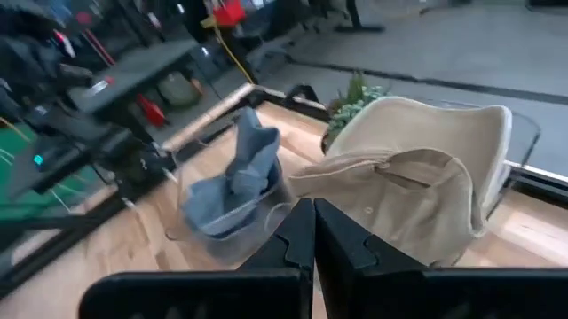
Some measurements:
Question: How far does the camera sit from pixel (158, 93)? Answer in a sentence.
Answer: The picture puts pixel (158, 93) at a depth of 366.3 cm.

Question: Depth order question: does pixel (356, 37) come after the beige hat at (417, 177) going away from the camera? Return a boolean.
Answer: true

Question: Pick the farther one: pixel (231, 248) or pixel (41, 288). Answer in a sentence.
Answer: Between pixel (231, 248) and pixel (41, 288), the greater distance from the camera belongs to pixel (41, 288).

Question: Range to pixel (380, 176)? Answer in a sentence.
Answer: As far as I can tell, pixel (380, 176) is 32.2 cm from the camera.

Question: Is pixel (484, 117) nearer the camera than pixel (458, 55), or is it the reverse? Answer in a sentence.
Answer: Of pixel (484, 117) and pixel (458, 55), the shallower in depth is pixel (484, 117).

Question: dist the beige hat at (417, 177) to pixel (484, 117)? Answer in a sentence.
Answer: The distance of the beige hat at (417, 177) from pixel (484, 117) is about 8.6 cm.

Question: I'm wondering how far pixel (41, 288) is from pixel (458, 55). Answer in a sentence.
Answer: The Euclidean distance from pixel (458, 55) to pixel (41, 288) measures 255.8 cm.

